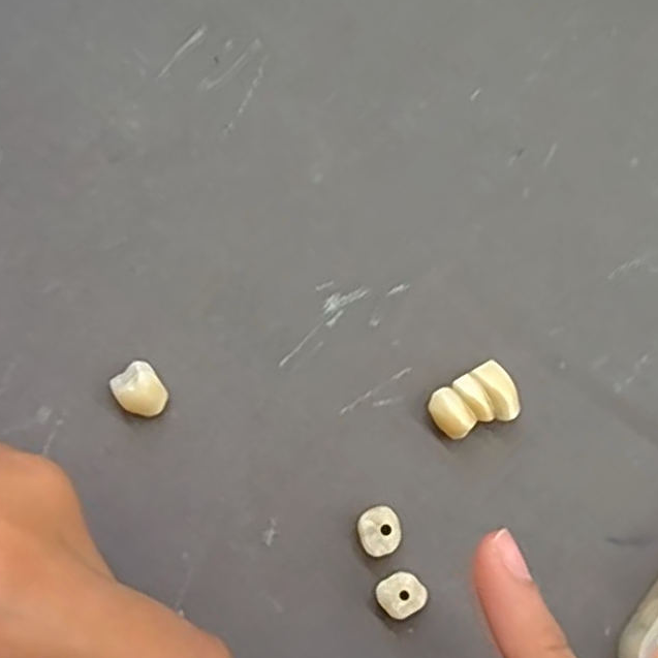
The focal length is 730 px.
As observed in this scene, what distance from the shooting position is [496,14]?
0.203m

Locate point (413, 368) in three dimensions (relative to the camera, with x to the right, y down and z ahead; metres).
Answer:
(0.021, 0.010, 0.175)

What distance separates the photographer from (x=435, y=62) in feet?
0.650

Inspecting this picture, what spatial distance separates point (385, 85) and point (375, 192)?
32 mm

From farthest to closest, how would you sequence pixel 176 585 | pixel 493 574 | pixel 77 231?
1. pixel 77 231
2. pixel 176 585
3. pixel 493 574

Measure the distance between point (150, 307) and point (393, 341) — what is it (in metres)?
0.061

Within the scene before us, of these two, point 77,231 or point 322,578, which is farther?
point 77,231

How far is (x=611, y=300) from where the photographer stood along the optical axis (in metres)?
0.183

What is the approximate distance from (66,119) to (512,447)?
0.143 meters

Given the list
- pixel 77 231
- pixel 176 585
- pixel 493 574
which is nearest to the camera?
pixel 493 574

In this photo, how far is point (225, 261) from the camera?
7.34 inches

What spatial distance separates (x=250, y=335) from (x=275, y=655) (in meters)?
0.074

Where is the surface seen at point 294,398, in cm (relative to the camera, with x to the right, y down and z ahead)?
(-0.8, 1.7, 17.4)

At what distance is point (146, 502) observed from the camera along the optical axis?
169mm

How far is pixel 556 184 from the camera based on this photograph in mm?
187

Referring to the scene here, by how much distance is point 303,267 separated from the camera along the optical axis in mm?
184

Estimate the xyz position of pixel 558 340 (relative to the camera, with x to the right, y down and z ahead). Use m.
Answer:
(0.057, 0.003, 0.179)

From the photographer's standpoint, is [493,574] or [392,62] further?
[392,62]

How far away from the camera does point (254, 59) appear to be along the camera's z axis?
0.202 meters

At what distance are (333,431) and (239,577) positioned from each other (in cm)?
3.9

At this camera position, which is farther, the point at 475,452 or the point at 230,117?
the point at 230,117

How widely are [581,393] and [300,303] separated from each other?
0.237ft

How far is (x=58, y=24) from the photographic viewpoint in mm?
206
